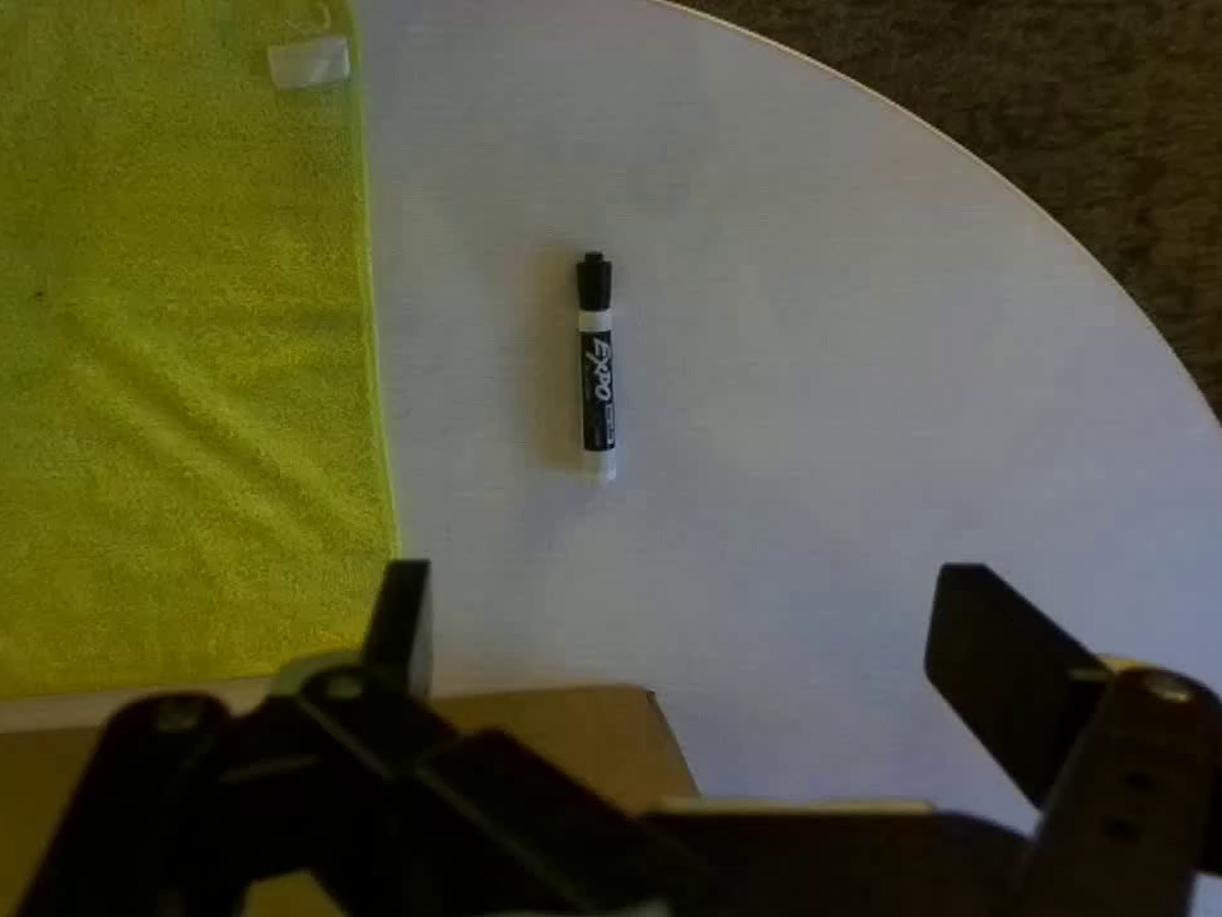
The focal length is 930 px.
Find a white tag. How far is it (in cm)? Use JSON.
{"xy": [309, 60], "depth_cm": 43.7}
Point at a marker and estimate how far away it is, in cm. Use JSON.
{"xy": [597, 381], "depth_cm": 49.1}
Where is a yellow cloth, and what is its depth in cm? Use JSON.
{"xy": [71, 319], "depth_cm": 46.4}
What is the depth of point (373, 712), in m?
0.110
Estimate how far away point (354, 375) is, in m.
0.487
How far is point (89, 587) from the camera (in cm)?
51.3
